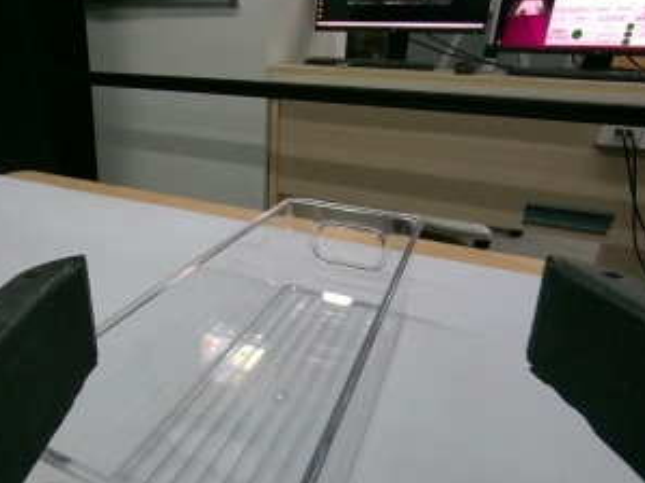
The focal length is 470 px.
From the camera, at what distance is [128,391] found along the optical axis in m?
0.200

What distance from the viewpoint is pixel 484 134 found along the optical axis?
1.374m

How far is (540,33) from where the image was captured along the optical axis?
5.136ft

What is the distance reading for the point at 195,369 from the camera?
25.3 cm

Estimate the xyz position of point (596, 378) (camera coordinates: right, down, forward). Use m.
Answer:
(0.046, 0.023, 0.085)

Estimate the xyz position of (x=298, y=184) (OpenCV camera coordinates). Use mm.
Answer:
(-85, -197, 1619)

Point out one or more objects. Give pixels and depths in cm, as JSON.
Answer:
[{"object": "tray", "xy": [266, 382], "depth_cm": 25.7}, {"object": "wooden desk", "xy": [460, 147], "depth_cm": 140.7}]

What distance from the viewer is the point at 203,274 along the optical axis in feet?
0.803

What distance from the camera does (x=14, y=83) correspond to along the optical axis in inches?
54.36

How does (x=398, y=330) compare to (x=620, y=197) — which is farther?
(x=620, y=197)

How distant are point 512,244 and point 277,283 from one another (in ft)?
5.965

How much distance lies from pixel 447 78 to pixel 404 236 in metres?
1.147

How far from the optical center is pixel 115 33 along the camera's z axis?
5.176ft

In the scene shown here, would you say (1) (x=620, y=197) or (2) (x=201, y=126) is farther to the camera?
(2) (x=201, y=126)

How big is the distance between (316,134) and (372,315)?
4.167ft

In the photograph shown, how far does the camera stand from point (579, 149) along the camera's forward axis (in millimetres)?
1316

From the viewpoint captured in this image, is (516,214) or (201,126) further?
(201,126)

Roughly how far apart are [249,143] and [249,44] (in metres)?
0.315
